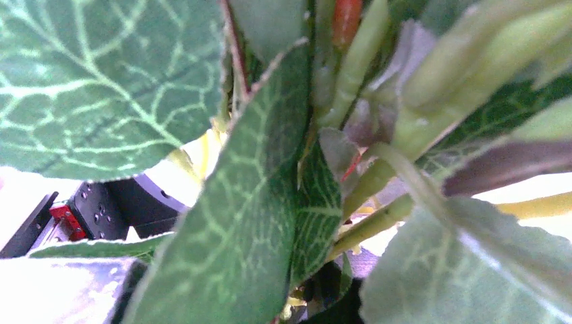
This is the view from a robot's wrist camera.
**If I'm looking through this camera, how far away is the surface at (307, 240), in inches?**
~3.3 inches.

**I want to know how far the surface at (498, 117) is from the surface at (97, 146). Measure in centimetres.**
~10.0 centimetres.

